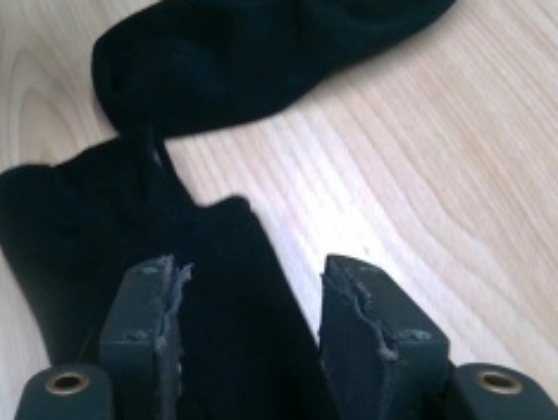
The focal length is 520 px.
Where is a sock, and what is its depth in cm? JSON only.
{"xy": [215, 58], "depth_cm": 21.0}
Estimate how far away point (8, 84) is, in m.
0.232
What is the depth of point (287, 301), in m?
0.159
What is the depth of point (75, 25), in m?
0.245
